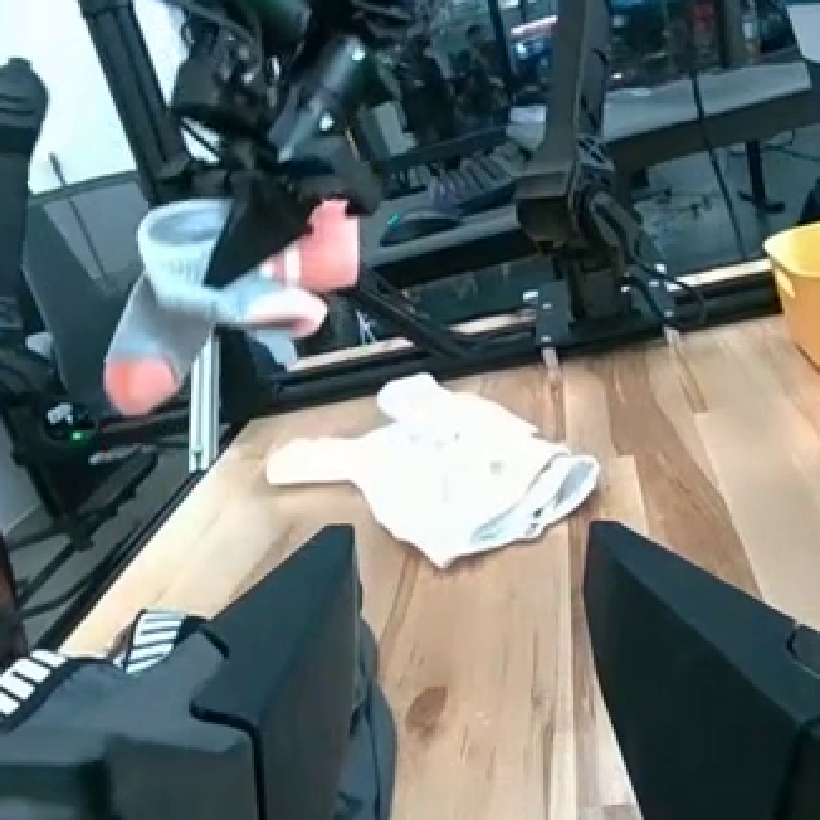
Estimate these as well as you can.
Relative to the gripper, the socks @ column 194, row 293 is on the left.
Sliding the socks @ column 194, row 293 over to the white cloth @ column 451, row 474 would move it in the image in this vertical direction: down.
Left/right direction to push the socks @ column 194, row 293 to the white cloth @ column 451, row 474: right.
